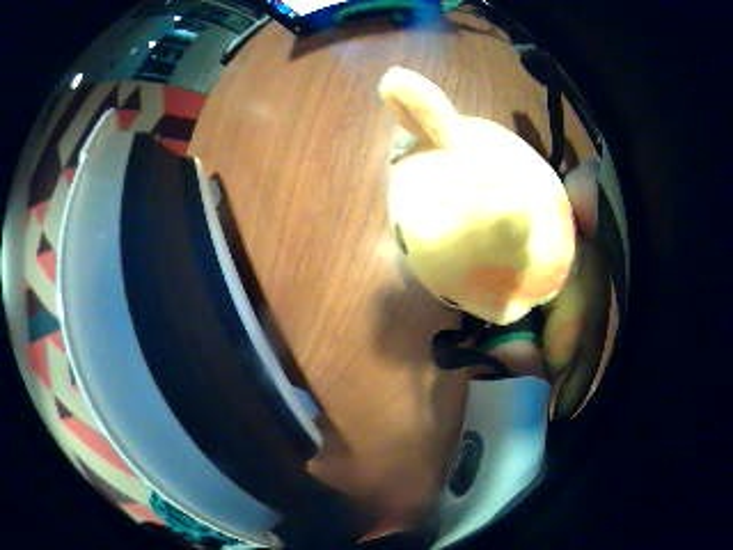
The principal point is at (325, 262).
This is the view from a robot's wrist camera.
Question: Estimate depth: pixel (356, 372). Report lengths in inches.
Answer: 3.9 inches

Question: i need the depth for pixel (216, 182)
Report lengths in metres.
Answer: 0.151 metres

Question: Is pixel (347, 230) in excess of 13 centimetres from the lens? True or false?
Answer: false

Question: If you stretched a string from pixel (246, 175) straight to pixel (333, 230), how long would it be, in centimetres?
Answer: 9.2 centimetres

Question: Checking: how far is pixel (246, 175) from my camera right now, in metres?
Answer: 0.126 metres

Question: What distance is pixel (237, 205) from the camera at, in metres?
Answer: 0.137 metres

